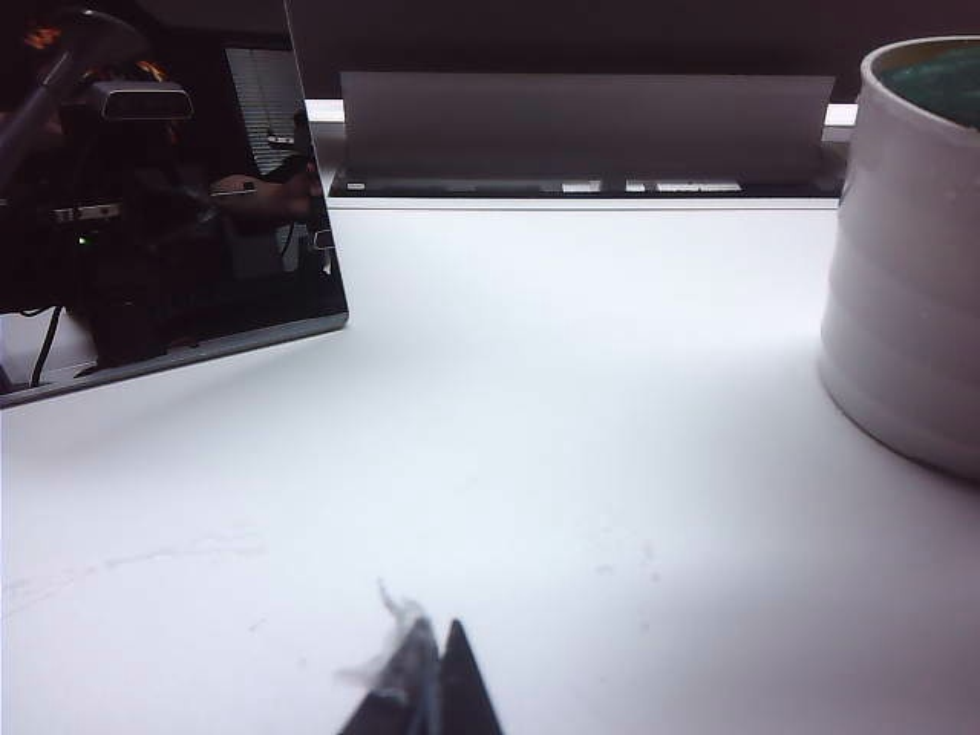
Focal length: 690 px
For the white ribbed pot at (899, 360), what's the left/right correction for the gripper? -> right by 0.158m
how far ahead of the gripper tips is the white ribbed pot along its axis -> approximately 0.170m
